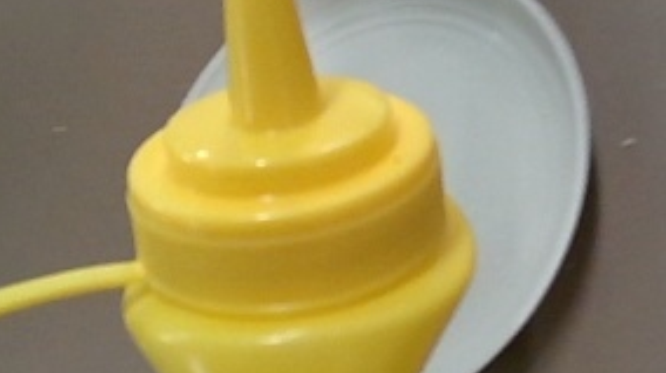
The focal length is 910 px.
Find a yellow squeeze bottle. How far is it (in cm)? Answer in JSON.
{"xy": [303, 247], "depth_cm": 10.5}
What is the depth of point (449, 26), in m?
0.377
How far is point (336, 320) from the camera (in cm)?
10.6
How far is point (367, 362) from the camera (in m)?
0.106
